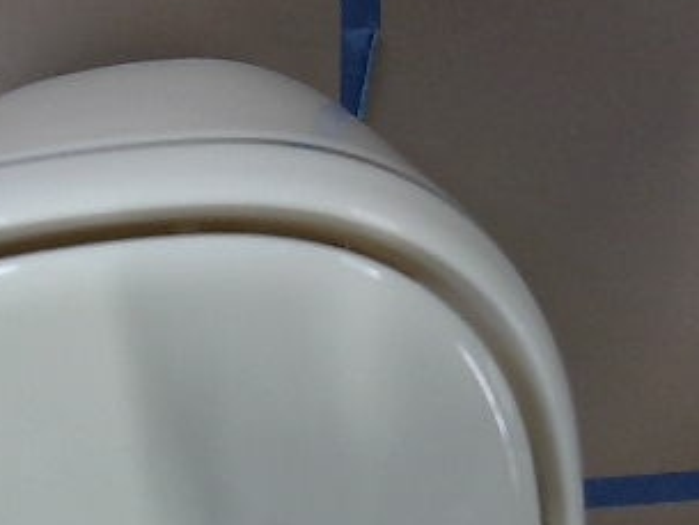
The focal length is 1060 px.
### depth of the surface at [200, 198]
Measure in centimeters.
Approx. 13.1 centimeters.

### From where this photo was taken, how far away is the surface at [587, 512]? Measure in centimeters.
Approx. 31.9 centimeters.

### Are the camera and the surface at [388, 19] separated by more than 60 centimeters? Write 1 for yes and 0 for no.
0

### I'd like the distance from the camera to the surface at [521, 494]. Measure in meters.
Approx. 0.149 meters.

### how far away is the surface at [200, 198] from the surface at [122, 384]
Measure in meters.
Approx. 0.026 meters.

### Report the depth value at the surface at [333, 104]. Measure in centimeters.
Approx. 24.7 centimeters.

